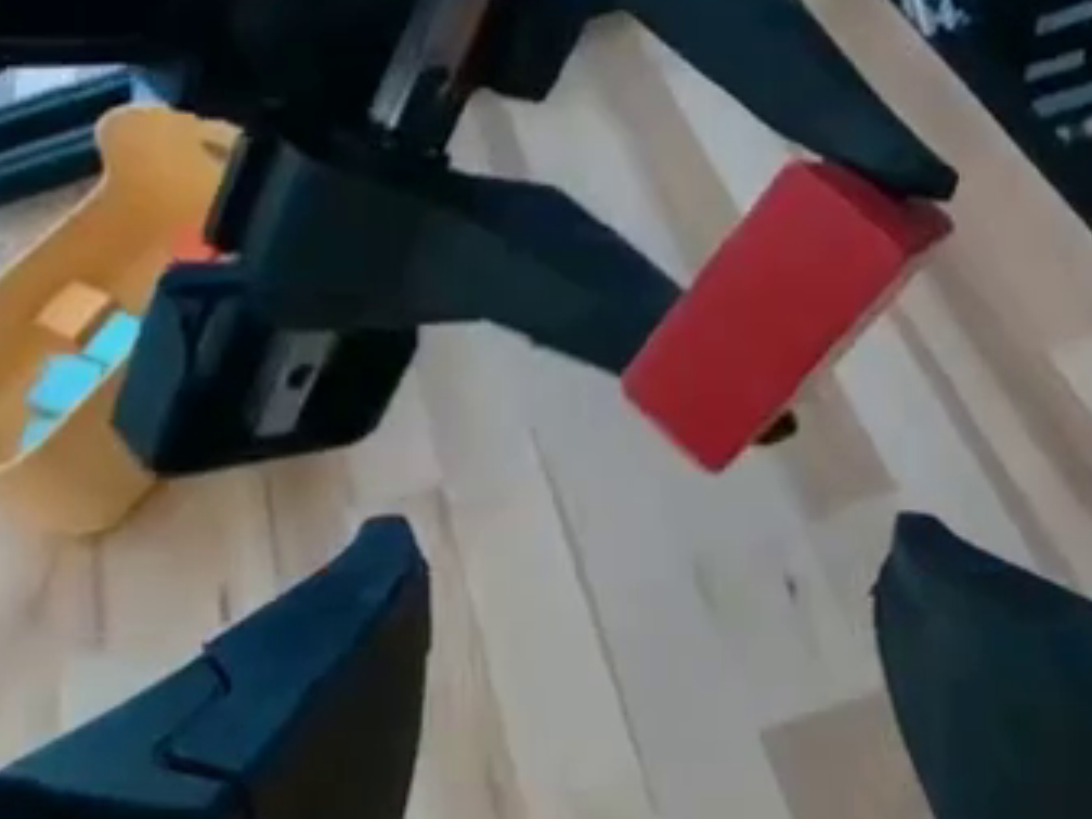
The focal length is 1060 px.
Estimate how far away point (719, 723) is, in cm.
38.1
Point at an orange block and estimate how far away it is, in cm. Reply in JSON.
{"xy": [76, 310], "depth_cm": 52.3}
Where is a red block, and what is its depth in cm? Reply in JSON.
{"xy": [820, 251], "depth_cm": 10.6}
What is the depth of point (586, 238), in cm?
17.2
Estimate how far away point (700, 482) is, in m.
0.442
